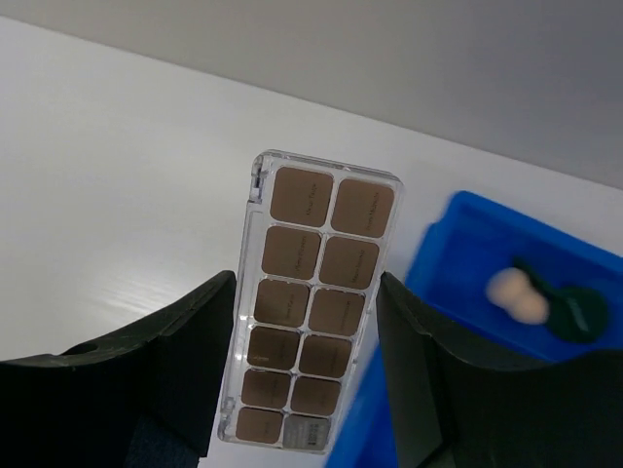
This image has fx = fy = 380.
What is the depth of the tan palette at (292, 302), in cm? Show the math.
True span ≈ 4.8 cm
Endpoints: (237, 293), (368, 315)
Apparent span = √((368 − 237)² + (315 − 293)²) = 133 px
Distance = focal length × true span ÷ apparent span = 380 × 4.8 ÷ 133 = 13.7 cm
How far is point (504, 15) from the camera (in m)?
0.25
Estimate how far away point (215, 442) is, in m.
0.33
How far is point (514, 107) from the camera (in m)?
0.33
